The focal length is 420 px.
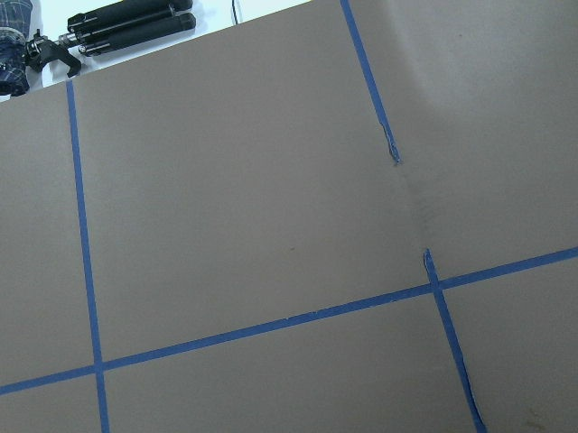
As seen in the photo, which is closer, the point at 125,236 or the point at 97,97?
the point at 125,236

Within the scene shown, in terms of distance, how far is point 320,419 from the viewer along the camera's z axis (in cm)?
44.5

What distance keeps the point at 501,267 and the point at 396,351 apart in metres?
0.144

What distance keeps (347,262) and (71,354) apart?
1.149 feet

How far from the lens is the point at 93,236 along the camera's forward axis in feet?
1.767

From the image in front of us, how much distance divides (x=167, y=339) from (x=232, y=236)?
0.142 meters

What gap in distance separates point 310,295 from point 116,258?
24.7 cm

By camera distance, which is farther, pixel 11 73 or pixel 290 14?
pixel 11 73

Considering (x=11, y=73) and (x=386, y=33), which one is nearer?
(x=386, y=33)

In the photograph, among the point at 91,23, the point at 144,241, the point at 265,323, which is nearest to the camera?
the point at 265,323

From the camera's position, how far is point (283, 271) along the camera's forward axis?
48.7 cm

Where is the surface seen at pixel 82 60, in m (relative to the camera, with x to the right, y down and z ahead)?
(-0.355, -0.272, 0.719)

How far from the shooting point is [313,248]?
1.597 ft

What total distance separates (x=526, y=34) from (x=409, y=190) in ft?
0.783

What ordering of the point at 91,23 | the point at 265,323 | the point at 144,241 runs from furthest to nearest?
the point at 91,23, the point at 144,241, the point at 265,323

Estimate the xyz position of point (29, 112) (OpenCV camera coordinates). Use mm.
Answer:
(-373, -153, 601)

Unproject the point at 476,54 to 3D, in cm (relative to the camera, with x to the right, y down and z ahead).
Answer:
(22.5, -19.8, 50.5)

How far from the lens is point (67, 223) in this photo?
1.801 ft

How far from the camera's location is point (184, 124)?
553mm

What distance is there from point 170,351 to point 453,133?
41.6 centimetres

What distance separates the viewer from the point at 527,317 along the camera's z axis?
43.3 cm

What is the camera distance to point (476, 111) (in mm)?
490

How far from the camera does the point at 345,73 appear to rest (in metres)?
0.529
